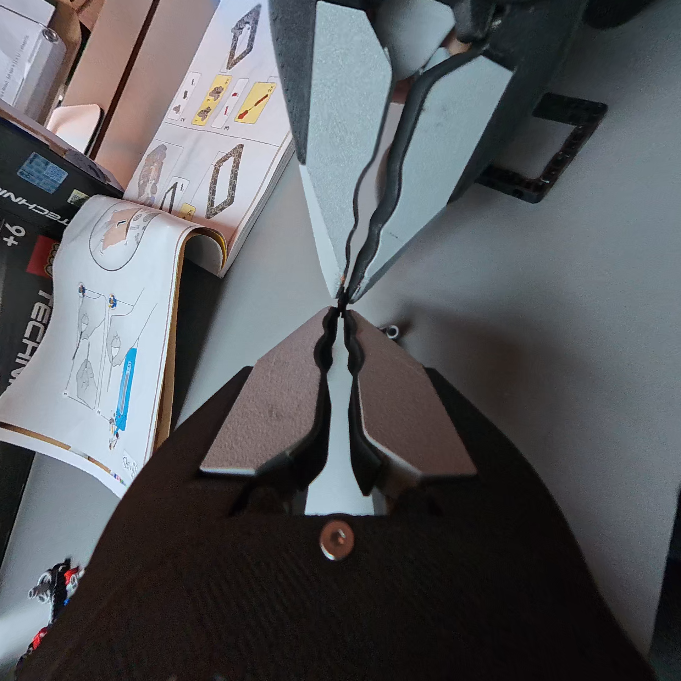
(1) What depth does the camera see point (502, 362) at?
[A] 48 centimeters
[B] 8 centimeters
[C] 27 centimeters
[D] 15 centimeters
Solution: [D] 15 centimeters
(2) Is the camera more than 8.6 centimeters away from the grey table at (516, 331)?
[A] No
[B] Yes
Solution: [B] Yes
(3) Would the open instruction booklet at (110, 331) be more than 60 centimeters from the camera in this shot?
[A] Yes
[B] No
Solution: [B] No
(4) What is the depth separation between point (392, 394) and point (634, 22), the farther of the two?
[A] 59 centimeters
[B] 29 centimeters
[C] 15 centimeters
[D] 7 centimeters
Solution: [D] 7 centimeters
